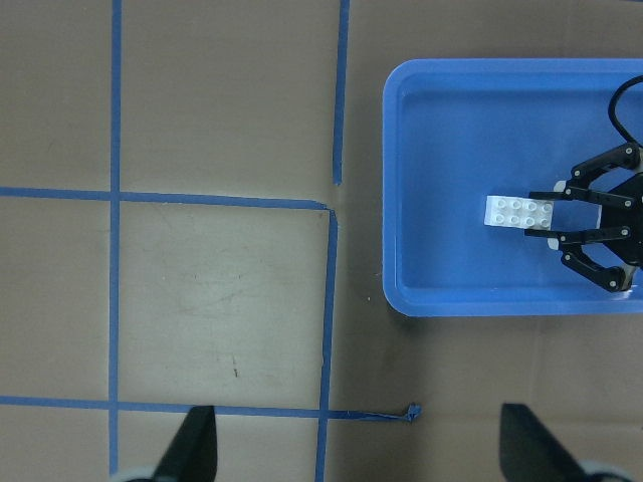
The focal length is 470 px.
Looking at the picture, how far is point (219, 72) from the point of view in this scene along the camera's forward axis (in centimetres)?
50.1

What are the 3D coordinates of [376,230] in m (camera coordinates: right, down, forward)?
(0.058, -0.014, 0.519)

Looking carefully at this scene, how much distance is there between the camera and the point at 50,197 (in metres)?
0.512

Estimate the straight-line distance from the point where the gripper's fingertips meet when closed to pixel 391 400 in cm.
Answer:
40.3

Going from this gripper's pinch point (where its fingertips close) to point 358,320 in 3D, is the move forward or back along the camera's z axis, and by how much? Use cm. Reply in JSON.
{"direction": "forward", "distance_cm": 36.9}

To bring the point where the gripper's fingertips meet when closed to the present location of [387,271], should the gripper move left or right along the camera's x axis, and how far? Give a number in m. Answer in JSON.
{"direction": "right", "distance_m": 0.054}

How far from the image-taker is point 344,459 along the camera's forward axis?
1.785ft

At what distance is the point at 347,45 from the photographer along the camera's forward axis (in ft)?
1.640

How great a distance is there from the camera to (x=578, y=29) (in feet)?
1.640

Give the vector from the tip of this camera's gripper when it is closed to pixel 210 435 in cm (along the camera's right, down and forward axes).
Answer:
(-4.6, 0.0, -2.2)

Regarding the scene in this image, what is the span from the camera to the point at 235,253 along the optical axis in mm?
520

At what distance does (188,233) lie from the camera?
51.7cm

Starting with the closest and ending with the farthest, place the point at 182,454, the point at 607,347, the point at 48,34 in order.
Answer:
1. the point at 182,454
2. the point at 48,34
3. the point at 607,347

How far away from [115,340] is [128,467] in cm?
15.2

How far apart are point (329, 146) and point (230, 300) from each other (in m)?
0.205

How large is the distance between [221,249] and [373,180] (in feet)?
0.607

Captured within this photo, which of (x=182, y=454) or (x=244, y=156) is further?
(x=244, y=156)

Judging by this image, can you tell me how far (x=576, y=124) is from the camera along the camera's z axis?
0.507m

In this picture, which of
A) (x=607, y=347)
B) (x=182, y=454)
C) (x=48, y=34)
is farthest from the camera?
(x=607, y=347)

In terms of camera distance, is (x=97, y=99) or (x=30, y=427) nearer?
(x=97, y=99)

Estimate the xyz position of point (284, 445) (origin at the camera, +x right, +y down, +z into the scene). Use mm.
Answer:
(-46, 236, 542)

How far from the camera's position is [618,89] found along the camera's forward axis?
49.7 centimetres

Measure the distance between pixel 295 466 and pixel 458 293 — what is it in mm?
276

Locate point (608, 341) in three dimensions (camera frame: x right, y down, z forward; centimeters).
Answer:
(32.6, 11.4, 53.3)

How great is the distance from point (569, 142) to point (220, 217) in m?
0.392

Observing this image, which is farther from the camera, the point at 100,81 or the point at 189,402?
the point at 189,402

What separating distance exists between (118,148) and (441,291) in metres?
0.390
